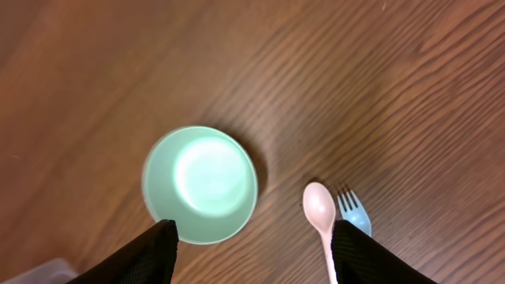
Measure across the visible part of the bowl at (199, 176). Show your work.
Physical span ≈ 12.6 cm
Opposite edges: (152, 147), (247, 220)
Span in the image = √((247 - 152)² + (220 - 147)²) = 120 px
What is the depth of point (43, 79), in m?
0.340
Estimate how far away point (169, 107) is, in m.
0.311
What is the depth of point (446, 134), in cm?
26.0
